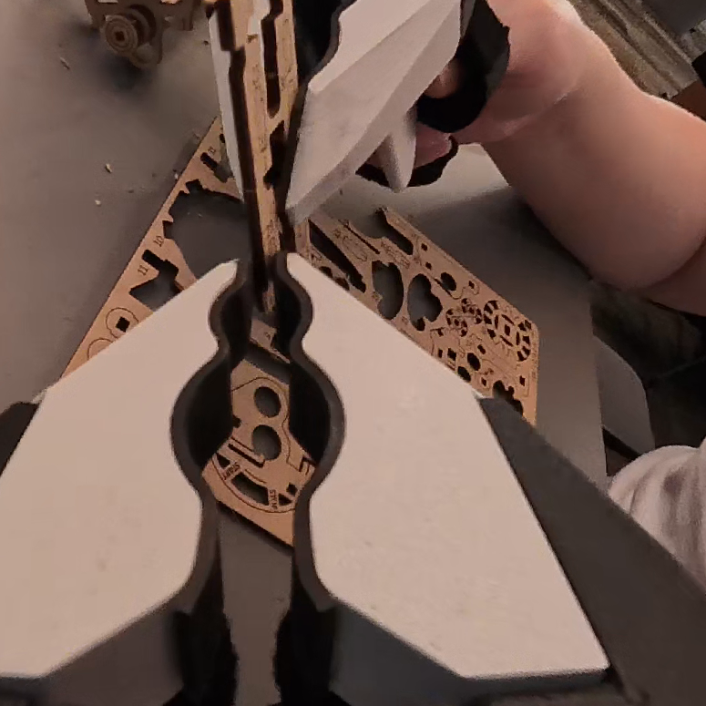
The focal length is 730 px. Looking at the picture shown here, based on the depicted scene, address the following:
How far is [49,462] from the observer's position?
83 millimetres

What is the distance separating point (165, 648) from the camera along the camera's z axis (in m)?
0.069

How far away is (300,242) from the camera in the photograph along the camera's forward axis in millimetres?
166

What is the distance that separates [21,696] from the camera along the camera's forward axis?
6.1cm

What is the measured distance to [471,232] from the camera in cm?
36.5

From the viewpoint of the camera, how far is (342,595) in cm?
7.2

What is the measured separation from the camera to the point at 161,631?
69 mm

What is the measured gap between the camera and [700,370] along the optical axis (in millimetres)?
2318

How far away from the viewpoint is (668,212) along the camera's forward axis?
15.18 inches
